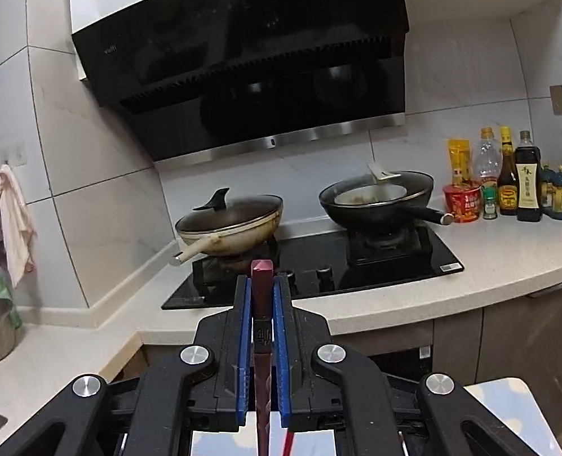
farther from viewpoint point (297,59) vs point (209,402):
point (297,59)
point (386,56) vs point (286,250) farther:
point (286,250)
dist point (297,59) to point (389,175):
40.1 cm
point (355,90) z distance from camera:
98.0 cm
point (389,175) camera depth:
87.7 cm
